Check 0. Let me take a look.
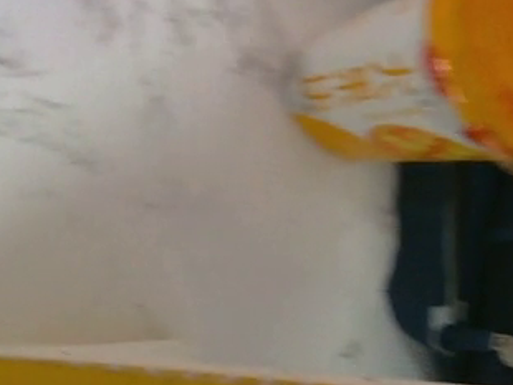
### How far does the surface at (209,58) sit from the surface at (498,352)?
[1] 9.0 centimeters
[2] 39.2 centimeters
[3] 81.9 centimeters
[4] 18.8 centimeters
[4]

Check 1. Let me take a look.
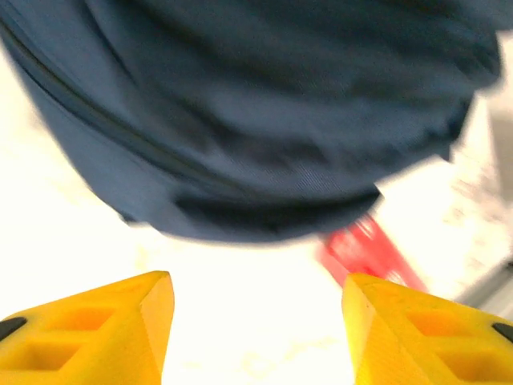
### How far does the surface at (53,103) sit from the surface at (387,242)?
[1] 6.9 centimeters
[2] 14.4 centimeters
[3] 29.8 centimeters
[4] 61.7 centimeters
[3]

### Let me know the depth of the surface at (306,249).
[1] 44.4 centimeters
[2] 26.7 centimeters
[2]

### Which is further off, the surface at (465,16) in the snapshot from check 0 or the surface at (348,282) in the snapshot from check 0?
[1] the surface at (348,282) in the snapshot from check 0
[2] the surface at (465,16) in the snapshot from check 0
[1]

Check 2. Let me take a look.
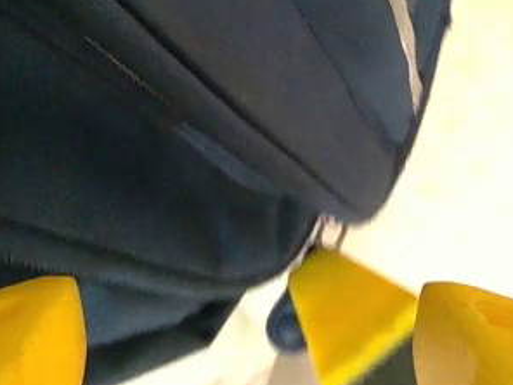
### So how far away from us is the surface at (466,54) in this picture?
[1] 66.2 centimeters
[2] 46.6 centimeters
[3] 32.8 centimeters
[1]

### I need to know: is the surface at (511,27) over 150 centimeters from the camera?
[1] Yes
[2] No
[2]

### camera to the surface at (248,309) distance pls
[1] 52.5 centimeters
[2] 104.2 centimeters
[1]

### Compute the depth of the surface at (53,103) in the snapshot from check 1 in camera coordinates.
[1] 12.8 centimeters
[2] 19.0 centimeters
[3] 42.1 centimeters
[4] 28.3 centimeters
[1]

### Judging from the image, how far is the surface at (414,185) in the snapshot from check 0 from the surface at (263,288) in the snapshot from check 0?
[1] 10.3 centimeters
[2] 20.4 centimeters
[1]

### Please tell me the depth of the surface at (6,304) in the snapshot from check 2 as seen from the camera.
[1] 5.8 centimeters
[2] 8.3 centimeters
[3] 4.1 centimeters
[2]

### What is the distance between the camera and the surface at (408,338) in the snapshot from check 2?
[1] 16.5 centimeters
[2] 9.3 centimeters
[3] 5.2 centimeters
[1]

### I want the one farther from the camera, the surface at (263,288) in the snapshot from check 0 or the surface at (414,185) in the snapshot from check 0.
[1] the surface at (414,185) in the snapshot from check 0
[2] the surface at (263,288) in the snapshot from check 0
[1]

